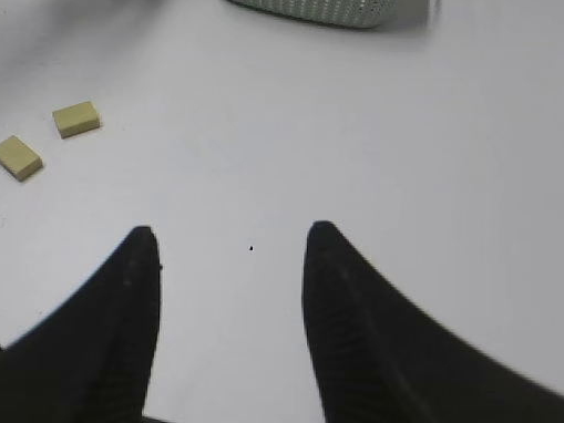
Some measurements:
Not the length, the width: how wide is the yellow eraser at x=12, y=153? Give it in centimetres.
2.1 centimetres

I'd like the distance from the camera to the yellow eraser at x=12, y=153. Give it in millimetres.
390 millimetres

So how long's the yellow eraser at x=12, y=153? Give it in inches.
1.3 inches

